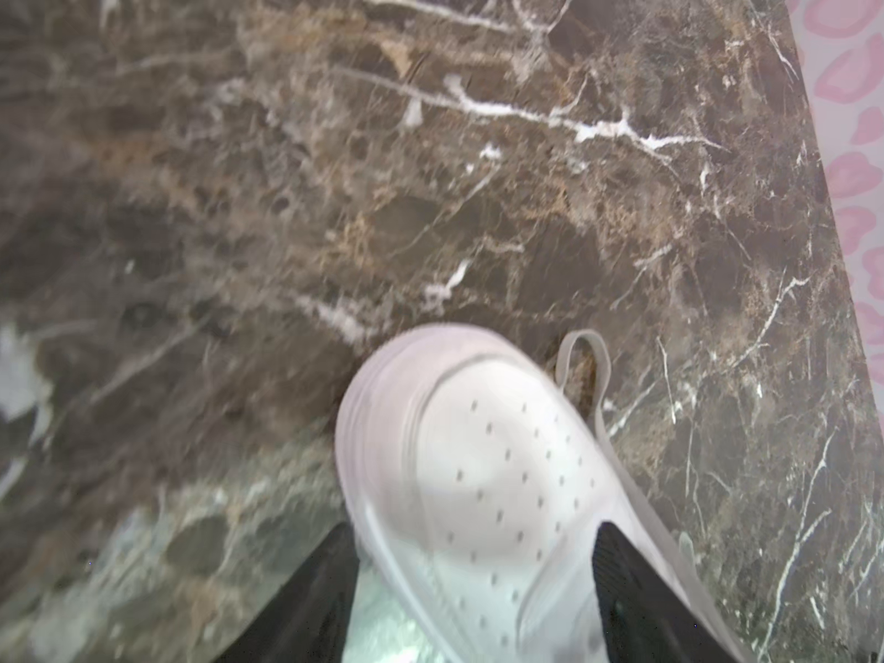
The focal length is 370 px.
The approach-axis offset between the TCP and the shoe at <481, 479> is 1.3 cm.
